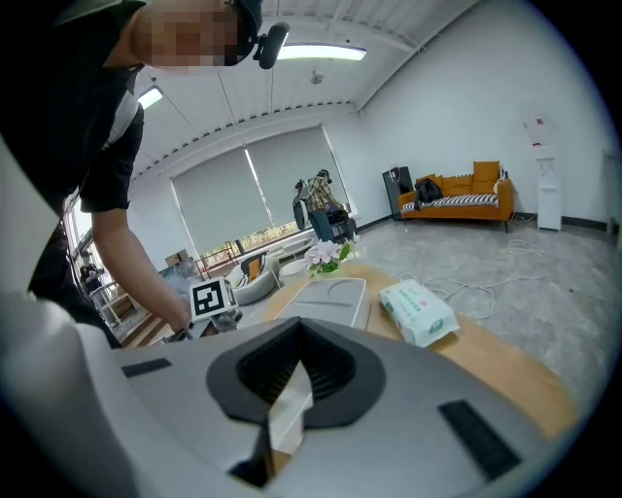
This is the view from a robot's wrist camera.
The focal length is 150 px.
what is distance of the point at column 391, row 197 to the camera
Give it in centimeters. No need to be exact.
271 centimeters
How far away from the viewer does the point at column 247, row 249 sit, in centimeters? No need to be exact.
303 centimeters
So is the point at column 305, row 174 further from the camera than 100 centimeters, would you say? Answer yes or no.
yes
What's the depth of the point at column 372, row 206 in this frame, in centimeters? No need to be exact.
314 centimeters
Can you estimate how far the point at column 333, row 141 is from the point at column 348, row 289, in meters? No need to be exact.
3.43 meters
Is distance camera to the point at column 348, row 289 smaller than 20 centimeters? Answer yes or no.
no
